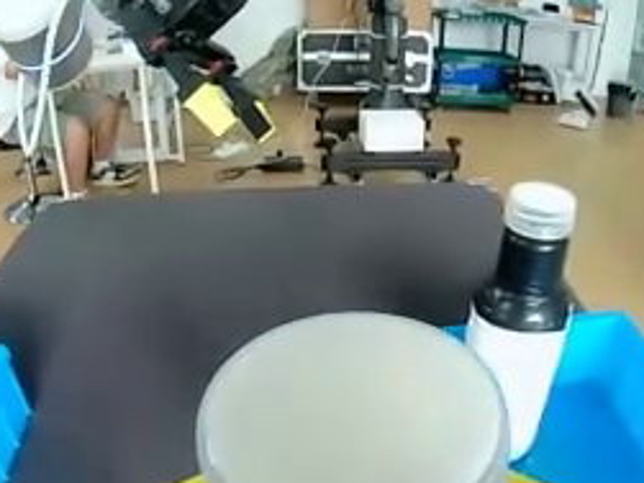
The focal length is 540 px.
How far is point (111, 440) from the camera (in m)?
0.367
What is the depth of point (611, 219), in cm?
245.4
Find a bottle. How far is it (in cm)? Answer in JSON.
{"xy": [522, 312], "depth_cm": 31.0}
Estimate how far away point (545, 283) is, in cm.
30.5
